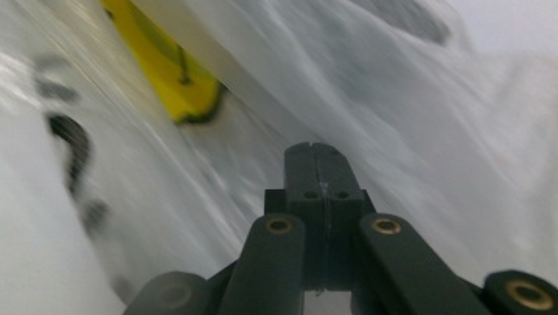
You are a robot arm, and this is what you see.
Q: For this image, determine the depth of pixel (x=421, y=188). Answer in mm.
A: Depth: 151 millimeters.
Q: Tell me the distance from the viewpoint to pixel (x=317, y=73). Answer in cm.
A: The depth is 14.4 centimeters.
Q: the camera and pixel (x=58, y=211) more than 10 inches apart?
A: No.
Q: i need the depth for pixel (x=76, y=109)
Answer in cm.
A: Its depth is about 12.6 centimeters.
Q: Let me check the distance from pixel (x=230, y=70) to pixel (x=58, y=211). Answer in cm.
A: Somewhere around 8.3 centimeters.
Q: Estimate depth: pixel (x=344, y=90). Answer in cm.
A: About 14.6 centimeters.
